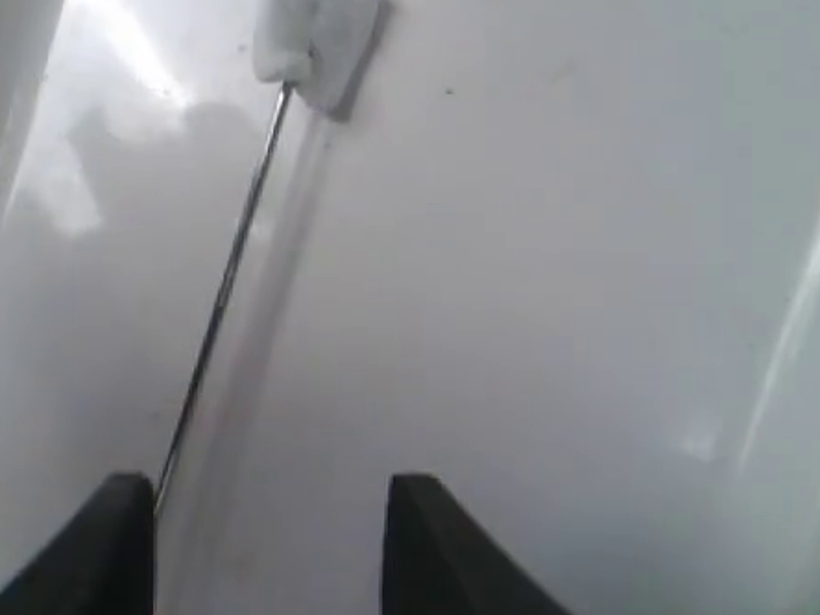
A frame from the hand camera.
> how much further does the gripper need to advance to be level with the tray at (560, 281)
Use cm. Round it.
5 centimeters
> Is moving up or moving down in the wrist cam view what aims the gripper at the tray?
Up
> The gripper must shift which way to line up with the tray, left or right?
Right
> Can you confirm the metal skewer lies to the right of the end effector?
No
> Teleop check — nudging the hand 10 centimeters forward, would it still be short of the metal skewer?
No
